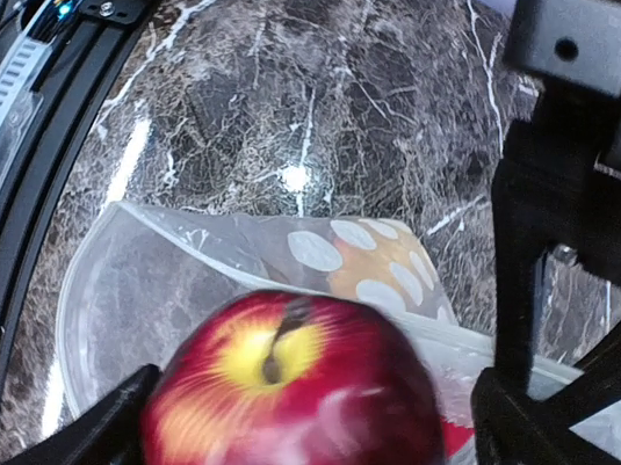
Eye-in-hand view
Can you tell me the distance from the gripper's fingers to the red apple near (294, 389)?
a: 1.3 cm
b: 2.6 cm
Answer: b
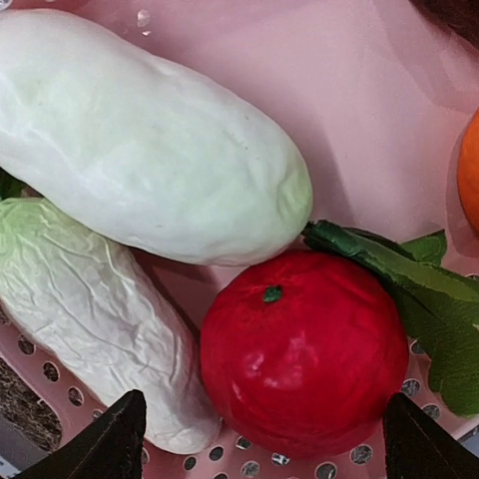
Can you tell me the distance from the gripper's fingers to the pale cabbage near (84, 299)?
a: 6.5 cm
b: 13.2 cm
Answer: a
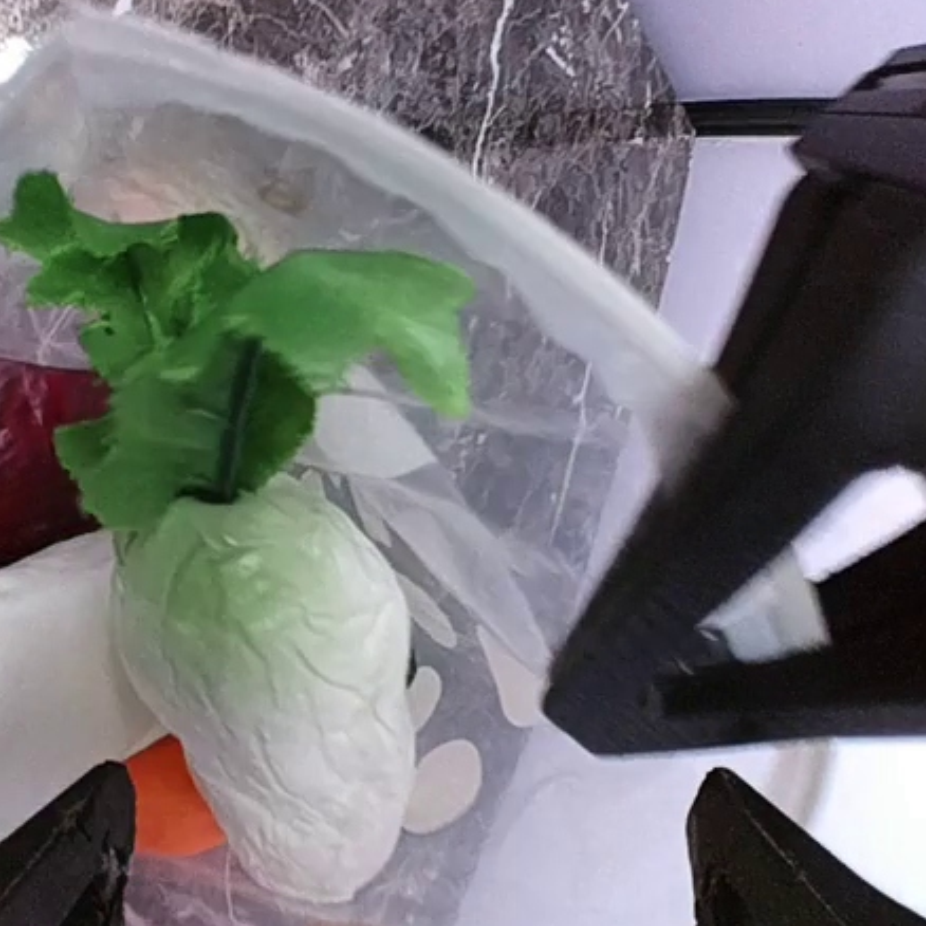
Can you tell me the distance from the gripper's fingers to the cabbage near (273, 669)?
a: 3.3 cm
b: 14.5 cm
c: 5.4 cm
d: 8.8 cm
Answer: a
